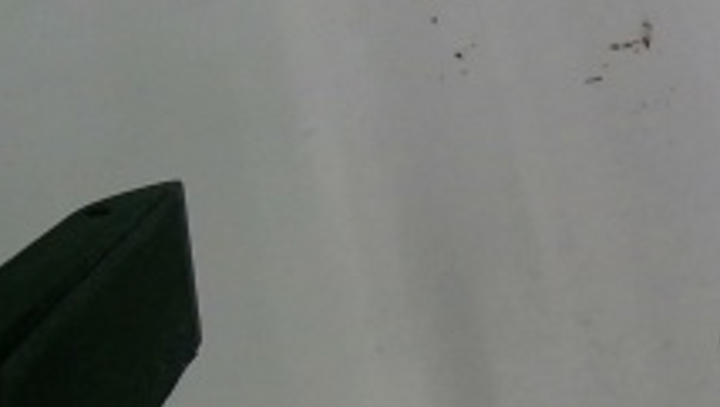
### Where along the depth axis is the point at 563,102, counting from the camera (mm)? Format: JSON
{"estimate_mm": 213}

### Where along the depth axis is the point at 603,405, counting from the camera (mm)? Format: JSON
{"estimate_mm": 202}

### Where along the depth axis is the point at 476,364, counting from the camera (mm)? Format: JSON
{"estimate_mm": 207}

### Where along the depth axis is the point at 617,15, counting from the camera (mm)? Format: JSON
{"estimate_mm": 215}

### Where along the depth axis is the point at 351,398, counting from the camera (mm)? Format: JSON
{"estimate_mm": 210}

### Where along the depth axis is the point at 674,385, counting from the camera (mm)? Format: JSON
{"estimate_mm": 201}

